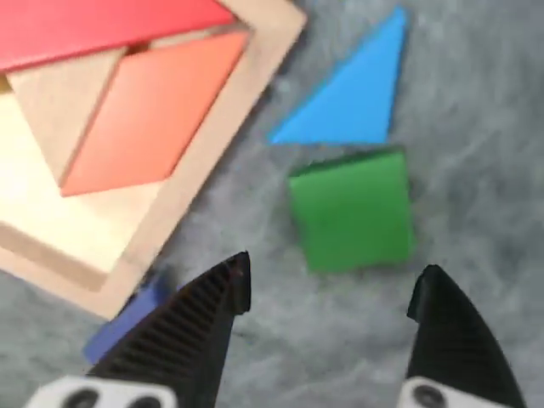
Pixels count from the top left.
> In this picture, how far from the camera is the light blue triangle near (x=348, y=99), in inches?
I'd say 4 inches.
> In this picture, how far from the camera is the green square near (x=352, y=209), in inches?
I'd say 5 inches.
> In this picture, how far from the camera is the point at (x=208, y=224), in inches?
I'd say 5 inches.
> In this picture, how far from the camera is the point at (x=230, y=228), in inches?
I'd say 5 inches.
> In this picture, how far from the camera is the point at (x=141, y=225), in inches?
I'd say 5 inches.
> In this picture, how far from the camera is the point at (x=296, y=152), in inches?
I'd say 5 inches.
